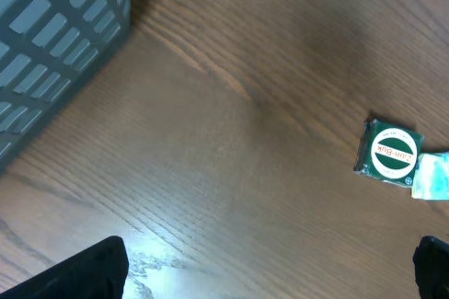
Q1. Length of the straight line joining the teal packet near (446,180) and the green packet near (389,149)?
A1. Approximately 7.4 centimetres.

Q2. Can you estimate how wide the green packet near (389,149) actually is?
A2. Approximately 6.3 centimetres.

